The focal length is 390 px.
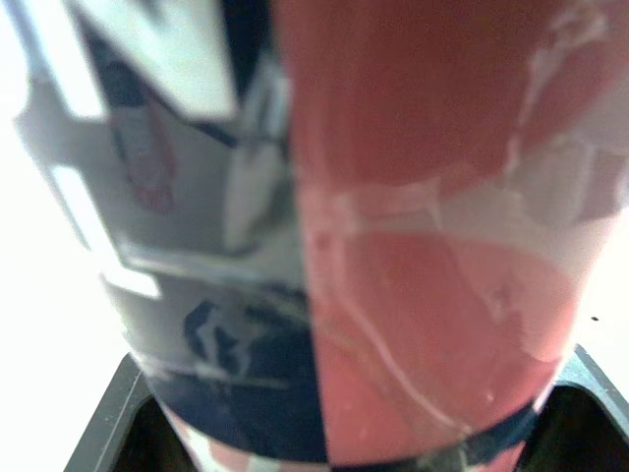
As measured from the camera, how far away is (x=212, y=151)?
0.040 meters

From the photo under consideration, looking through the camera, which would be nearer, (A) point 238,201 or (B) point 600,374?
(A) point 238,201

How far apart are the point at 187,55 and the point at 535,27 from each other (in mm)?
33

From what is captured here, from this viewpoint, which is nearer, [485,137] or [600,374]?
[485,137]

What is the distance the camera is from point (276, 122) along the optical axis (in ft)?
0.124

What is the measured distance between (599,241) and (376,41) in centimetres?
5.6

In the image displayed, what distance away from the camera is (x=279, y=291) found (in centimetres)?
4.6

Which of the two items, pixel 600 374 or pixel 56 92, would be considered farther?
pixel 600 374

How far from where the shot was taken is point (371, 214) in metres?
0.041

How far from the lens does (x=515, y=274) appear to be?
5.0 centimetres

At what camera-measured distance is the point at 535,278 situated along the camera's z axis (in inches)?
2.07

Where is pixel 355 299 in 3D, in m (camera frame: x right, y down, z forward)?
(0.005, 0.008, 0.046)

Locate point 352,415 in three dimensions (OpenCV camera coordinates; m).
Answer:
(0.005, 0.025, 0.054)

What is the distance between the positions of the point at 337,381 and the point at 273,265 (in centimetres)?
1.9

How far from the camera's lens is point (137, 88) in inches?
1.49

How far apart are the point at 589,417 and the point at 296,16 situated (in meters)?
0.073

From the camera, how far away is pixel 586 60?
0.129 ft

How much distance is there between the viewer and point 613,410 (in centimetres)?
6.0

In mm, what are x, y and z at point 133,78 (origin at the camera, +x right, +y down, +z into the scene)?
(-18, -15, 37)
